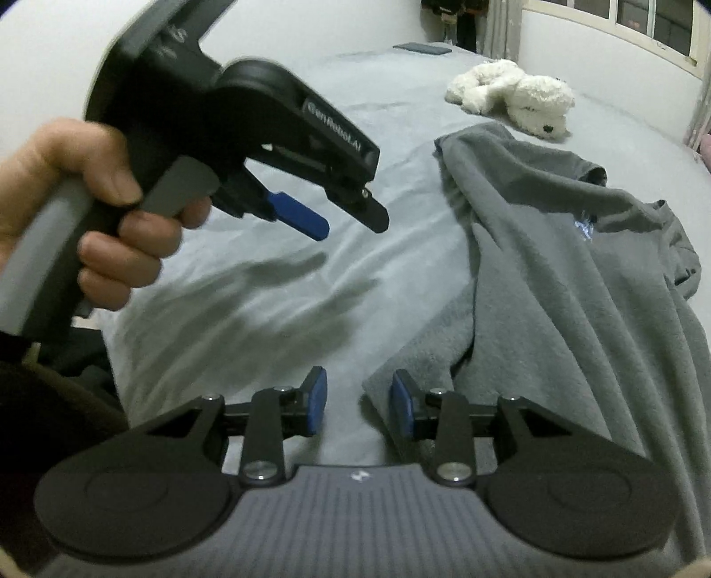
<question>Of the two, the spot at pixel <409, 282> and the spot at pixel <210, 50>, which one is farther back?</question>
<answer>the spot at pixel <210, 50></answer>
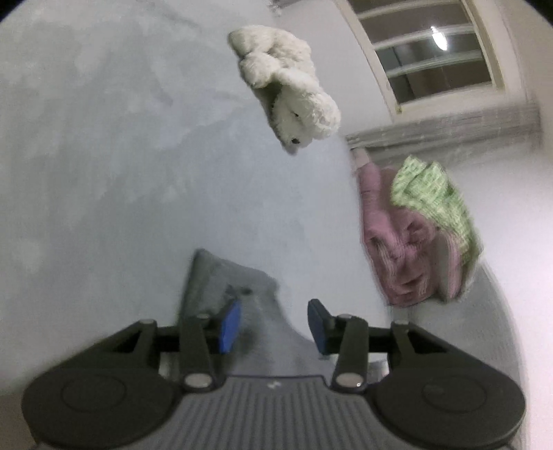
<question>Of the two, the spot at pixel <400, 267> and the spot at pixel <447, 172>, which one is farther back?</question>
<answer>the spot at pixel <447, 172></answer>
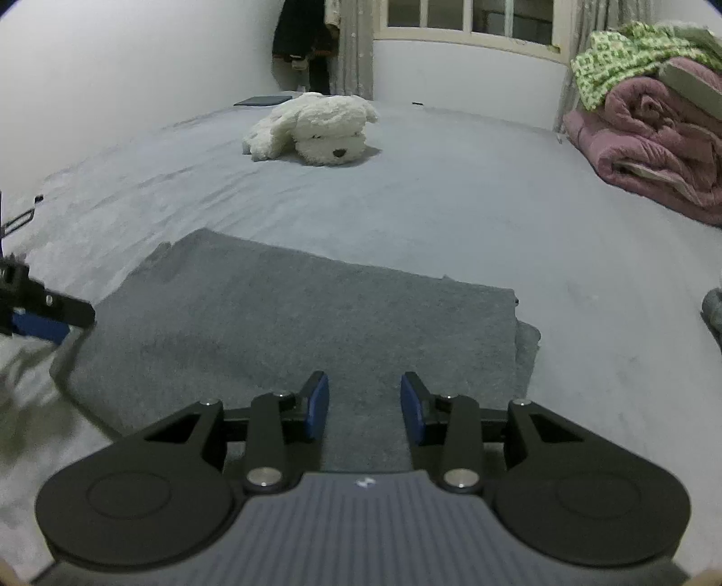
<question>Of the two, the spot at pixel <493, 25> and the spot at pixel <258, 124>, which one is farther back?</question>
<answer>the spot at pixel <493, 25></answer>
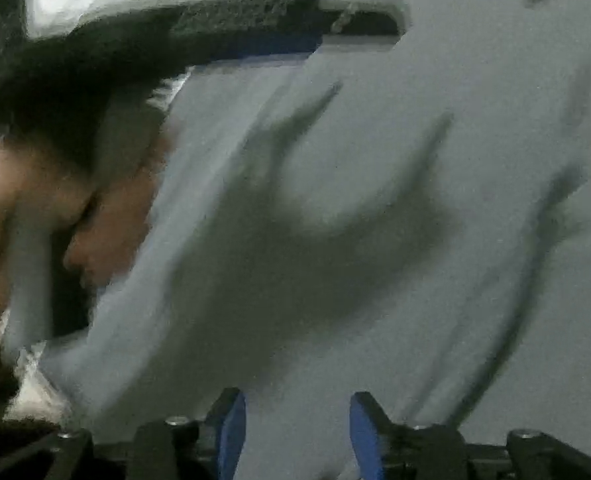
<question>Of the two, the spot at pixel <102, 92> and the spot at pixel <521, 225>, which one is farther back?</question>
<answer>the spot at pixel <521, 225></answer>
